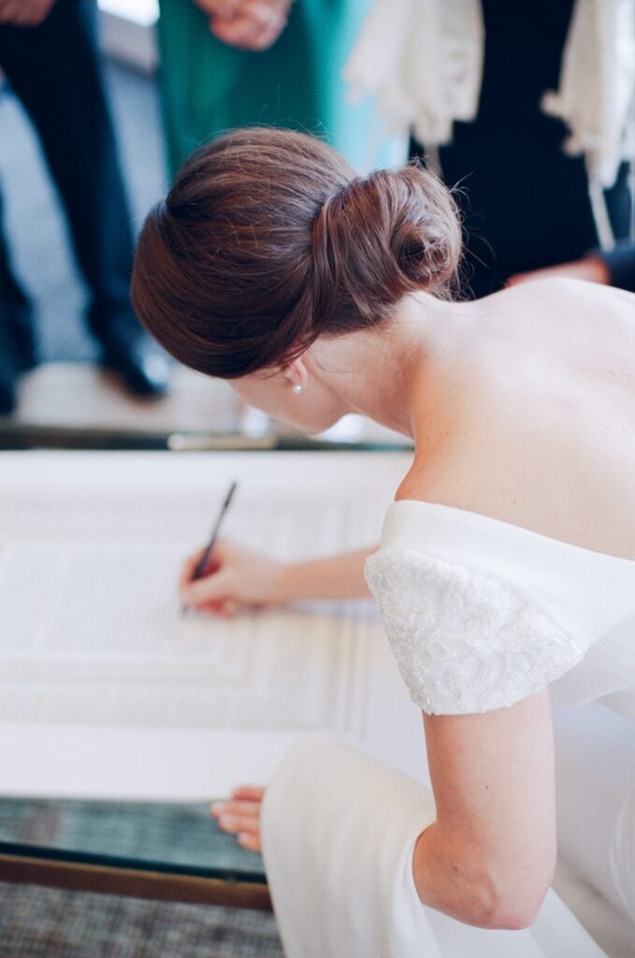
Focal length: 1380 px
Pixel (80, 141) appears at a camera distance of 206 centimeters.
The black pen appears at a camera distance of 127 centimeters.
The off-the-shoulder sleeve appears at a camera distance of 93 centimeters.
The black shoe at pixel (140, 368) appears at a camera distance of 222 centimeters.
